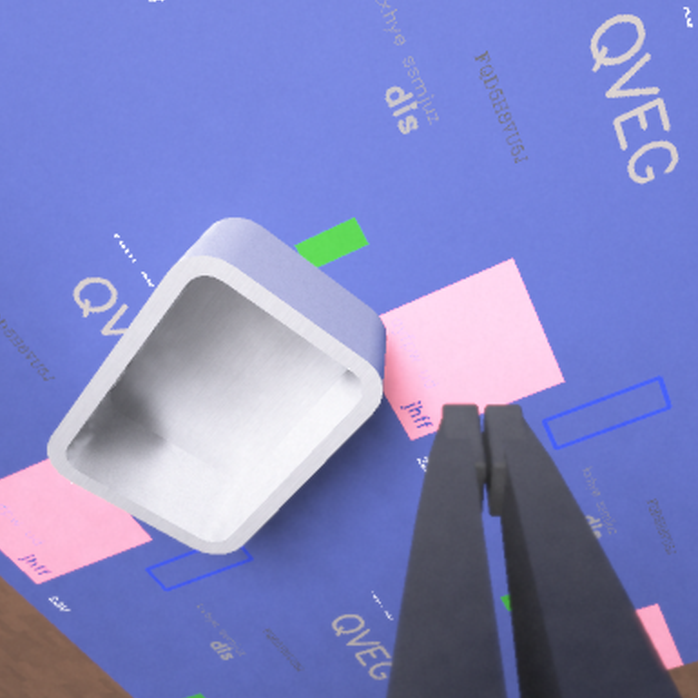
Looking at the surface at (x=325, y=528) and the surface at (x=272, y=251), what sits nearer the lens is the surface at (x=272, y=251).
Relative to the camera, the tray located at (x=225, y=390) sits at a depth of 28 centimetres.
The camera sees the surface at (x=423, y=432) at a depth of 28 centimetres.
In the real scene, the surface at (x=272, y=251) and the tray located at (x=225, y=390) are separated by 7 centimetres, point to point.
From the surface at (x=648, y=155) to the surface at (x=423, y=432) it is 15 centimetres.
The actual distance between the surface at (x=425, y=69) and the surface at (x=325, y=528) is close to 22 centimetres.
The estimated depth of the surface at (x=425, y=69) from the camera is 21 centimetres.
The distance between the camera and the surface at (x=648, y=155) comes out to 22 centimetres.
